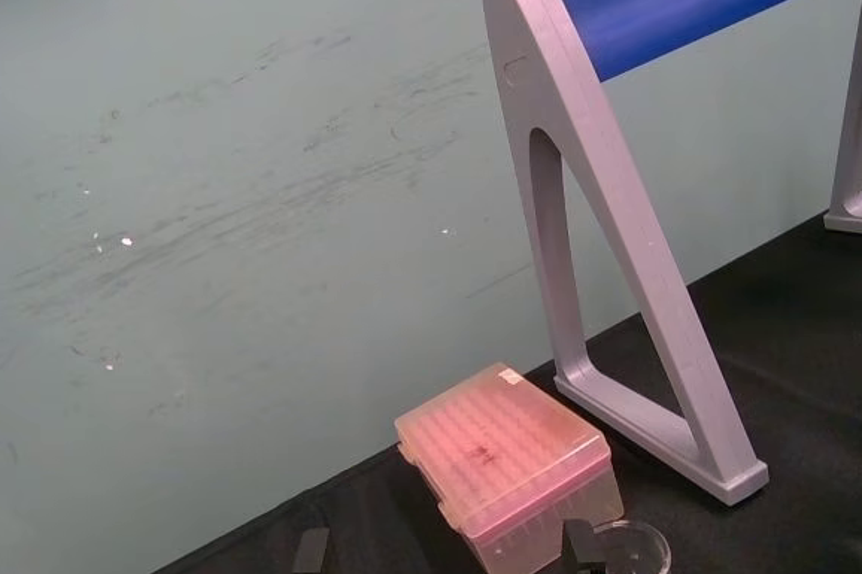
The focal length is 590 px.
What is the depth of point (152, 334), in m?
0.636
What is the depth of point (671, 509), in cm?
27.5
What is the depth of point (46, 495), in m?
0.658
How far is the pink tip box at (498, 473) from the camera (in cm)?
27.4
